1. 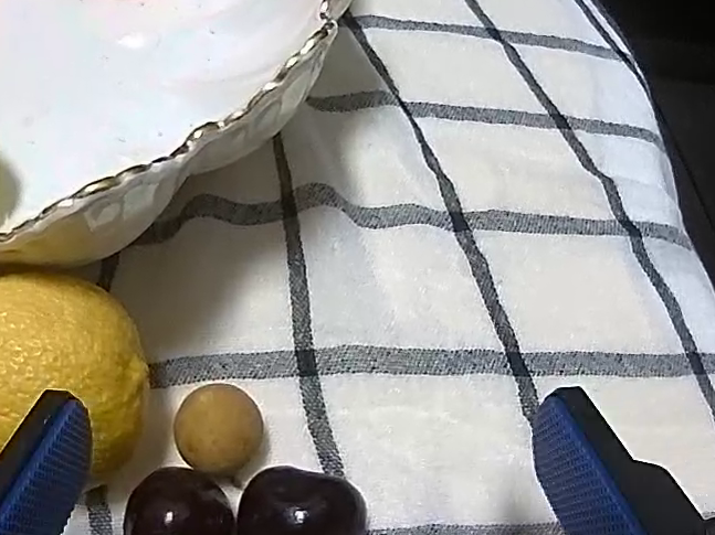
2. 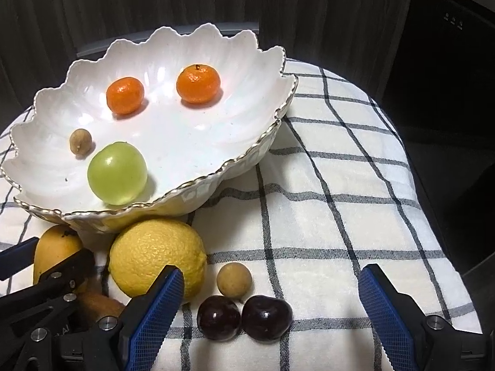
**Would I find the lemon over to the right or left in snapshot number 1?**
left

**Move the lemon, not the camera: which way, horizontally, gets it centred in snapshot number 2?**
right

